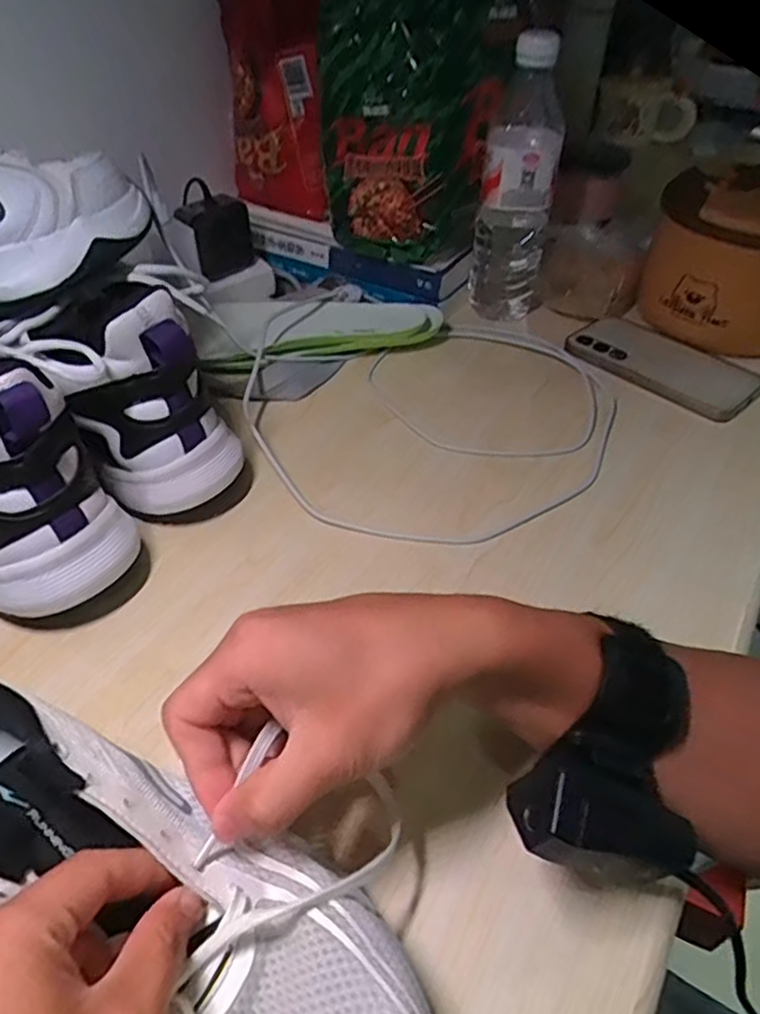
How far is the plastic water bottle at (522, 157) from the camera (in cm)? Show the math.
Edge pixels: (544, 29), (496, 320)
Actual span ≈ 26.7 cm
Span in the image = √((544 - 496)² + (320 - 29)²) = 295 px
Focal length ≈ 670 px
Distance from the camera = focal length × actual span / span in the image = 670 × 26.7 / 295 = 60.6 cm
